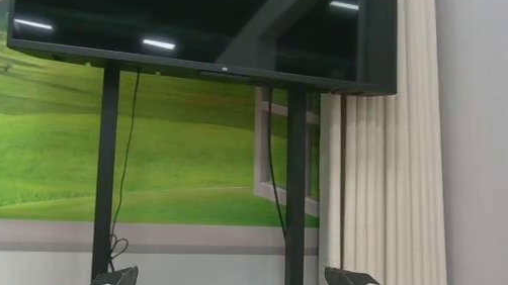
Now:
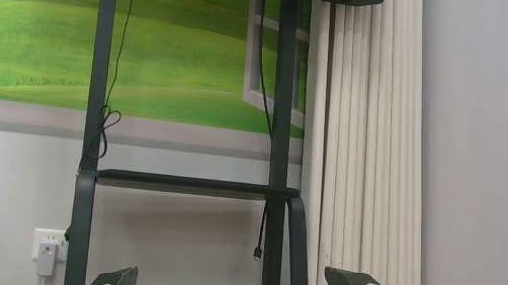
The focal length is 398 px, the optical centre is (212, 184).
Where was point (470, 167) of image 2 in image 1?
[499, 266]
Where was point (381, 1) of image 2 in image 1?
[394, 93]
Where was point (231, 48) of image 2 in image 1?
[239, 140]
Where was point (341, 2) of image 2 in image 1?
[352, 94]
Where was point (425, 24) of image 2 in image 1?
[442, 102]
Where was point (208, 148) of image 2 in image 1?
[220, 247]
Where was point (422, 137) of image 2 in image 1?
[445, 223]
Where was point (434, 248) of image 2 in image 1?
out of view
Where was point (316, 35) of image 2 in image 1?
[327, 128]
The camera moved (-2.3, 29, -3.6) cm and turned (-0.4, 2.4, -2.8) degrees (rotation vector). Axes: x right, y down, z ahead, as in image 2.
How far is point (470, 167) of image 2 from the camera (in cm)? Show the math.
Match in image 1: (499, 266)
Lens distortion: small
With the camera's turn undone = (499, 266) rotated by (0.4, -2.4, 2.8) degrees = (470, 274)
Parallax in y = 274 - 167 = 107 px
Pixels from centre = 274 - 184 = 90 px
Depth = (focal length · move down - pixels from centre · move ahead) / parallax = (398 · 29 - 90 · (-3.6)) / 107 = (11542 - (-324)) / 107 = 11866 / 107 = 110.9 cm
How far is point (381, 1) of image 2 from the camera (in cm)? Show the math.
Match in image 1: (394, 93)
Lens distortion: small
With the camera's turn undone = (394, 93) rotated by (0.4, -2.4, 2.8) degrees = (379, 100)
Parallax in y = 100 - 1 = 99 px
Pixels from centre = 100 - 184 = -84 px
Depth = (focal length · move down - pixels from centre · move ahead) / parallax = (398 · 29 - (-84) · (-3.6)) / 99 = (11542 - 302.4) / 99 = 11239.6 / 99 = 113.5 cm
